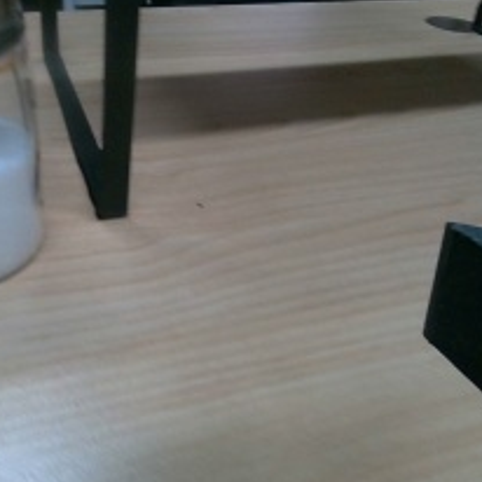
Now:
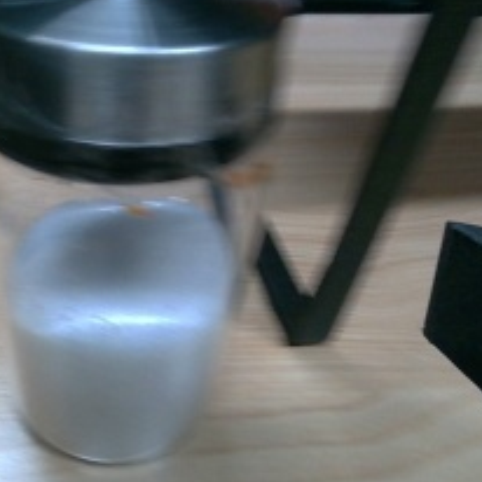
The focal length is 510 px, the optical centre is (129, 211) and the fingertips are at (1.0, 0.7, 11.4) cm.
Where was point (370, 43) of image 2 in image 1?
[221, 26]
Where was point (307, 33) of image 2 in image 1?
[160, 21]
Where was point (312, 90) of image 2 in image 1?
[162, 60]
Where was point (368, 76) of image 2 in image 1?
[210, 50]
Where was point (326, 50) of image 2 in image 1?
[179, 32]
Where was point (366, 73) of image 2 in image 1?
[209, 48]
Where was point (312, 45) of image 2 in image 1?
[164, 30]
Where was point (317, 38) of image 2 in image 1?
[169, 24]
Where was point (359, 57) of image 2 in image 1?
[207, 37]
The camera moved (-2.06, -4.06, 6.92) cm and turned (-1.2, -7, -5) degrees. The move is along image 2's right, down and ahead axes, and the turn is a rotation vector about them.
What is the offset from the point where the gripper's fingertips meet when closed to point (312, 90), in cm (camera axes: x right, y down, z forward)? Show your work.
In image 1: (162, 60)
Lens distortion: small
Corrected for the turn = (162, 60) rotated by (1.2, 7, 5) degrees = (240, 52)
Parallax in x = 240 - 312 = -72 px
Pixels from centre = 240 - 129 = 111 px
Depth = (focal length * move right - pixels from centre * move ahead) / parallax = (510 * (-2.06) - 111 * 6.92) / (-72) = (-1050.6 - 768.12) / (-72) = -1818.72 / (-72) = 25.3 cm
Right of the camera = (x - centre x) * depth / focal length = (312 - 129) * 25.3 / 510 = 9.1 cm
Down from the camera = (y - centre y) * depth / focal length = (90 - 211) * 25.3 / 510 = -6.0 cm
Offset = (right, down, depth) - fingertips = (9.1, -6.0, 25.3) - (1.0, 0.7, 11.4) = (8.1, -6.7, 13.9) cm
If I closed now, would that point be between the fingertips? no
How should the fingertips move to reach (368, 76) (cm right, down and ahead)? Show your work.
In image 1: (210, 50)
Lens distortion: small
Corrected for the turn = (210, 50) rotated by (1.2, 7, 5) degrees = (291, 44)
Parallax in x = 291 - 368 = -77 px
Pixels from centre = 291 - 129 = 162 px
Depth = (focal length * move right - pixels from centre * move ahead) / parallax = (510 * (-2.06) - 162 * 6.92) / (-77) = (-1050.6 - 1121.04) / (-77) = -2171.64 / (-77) = 28.2 cm
Right of the camera = (x - centre x) * depth / focal length = (368 - 129) * 28.2 / 510 = 13.2 cm
Down from the camera = (y - centre y) * depth / focal length = (76 - 211) * 28.2 / 510 = -7.5 cm
Offset = (right, down, depth) - fingertips = (13.2, -7.5, 28.2) - (1.0, 0.7, 11.4) = (12.2, -8.2, 16.8) cm
If I closed now, would that point be between the fingertips? no
